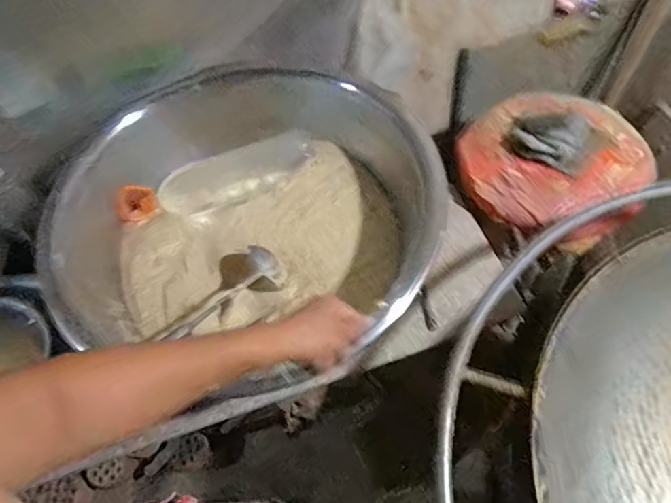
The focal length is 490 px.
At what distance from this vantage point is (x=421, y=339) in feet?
2.56

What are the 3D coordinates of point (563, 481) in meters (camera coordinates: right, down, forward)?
(0.220, 0.222, 0.476)

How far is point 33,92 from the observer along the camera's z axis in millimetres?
854

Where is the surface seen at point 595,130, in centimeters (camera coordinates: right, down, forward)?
(44.9, -20.8, 85.2)

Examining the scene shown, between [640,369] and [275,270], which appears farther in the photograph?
[275,270]

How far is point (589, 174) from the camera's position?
83.5cm

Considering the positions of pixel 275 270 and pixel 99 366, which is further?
pixel 275 270

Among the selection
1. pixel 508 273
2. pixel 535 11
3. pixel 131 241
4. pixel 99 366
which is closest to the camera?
pixel 99 366

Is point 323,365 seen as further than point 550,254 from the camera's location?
No

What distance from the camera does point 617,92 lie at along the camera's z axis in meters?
1.15

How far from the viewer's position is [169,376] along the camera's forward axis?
42.9 cm

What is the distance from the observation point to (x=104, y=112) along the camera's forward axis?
0.95 m

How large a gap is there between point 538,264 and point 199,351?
69.3 centimetres

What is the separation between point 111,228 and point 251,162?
11.12 inches

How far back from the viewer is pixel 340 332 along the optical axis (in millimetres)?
537

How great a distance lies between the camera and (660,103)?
110.9 cm

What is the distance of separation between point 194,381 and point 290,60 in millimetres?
657

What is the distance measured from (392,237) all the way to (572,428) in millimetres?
412

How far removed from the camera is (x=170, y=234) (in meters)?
0.87

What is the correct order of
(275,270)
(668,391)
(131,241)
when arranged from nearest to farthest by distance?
1. (668,391)
2. (275,270)
3. (131,241)

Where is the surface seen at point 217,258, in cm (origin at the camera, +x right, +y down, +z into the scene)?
(-20.8, 1.3, 86.9)

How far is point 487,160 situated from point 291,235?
1.214 feet

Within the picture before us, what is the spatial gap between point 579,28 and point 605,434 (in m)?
0.89
